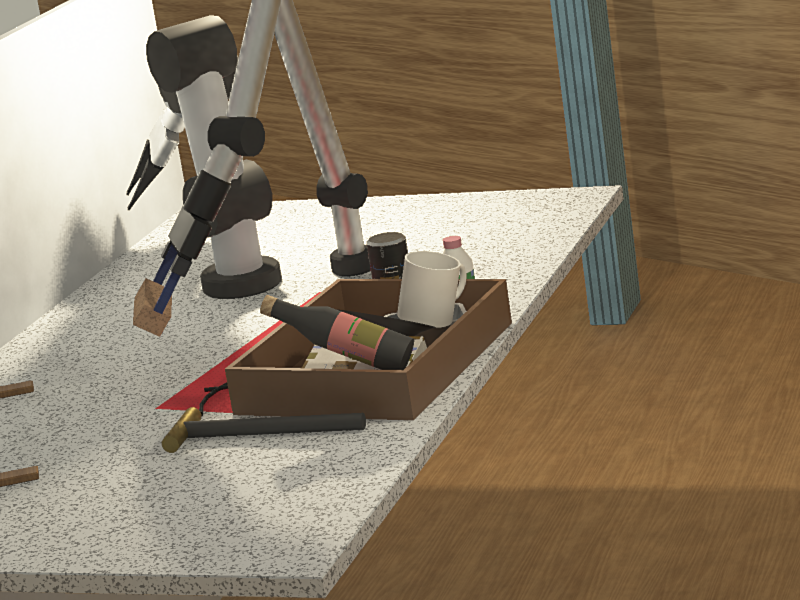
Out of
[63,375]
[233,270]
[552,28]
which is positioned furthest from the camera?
[552,28]

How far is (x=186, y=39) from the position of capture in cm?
388.0

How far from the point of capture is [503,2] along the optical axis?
6.541m

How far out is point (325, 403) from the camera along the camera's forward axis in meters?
3.361

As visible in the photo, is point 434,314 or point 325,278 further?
point 325,278

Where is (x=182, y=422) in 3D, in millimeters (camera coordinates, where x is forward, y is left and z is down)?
(3364, 321, 181)

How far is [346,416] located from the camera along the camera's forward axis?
329.7 cm

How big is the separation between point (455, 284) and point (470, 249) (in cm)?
55.6

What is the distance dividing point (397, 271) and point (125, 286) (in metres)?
0.625

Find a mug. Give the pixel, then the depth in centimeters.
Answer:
(430, 288), 348.1 centimeters

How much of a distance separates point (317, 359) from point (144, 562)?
595 mm

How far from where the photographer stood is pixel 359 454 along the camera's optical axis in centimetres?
321.6

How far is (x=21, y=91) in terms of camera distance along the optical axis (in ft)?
13.114

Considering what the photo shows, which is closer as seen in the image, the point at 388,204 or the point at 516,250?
the point at 516,250

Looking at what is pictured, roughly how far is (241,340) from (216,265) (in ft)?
0.940

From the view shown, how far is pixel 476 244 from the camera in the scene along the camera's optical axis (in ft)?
13.378

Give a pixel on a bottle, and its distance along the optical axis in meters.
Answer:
[344,333], 3.353 meters

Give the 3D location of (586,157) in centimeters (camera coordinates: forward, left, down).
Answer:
(581.5, -47.6, -36.4)

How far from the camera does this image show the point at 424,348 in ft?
11.303
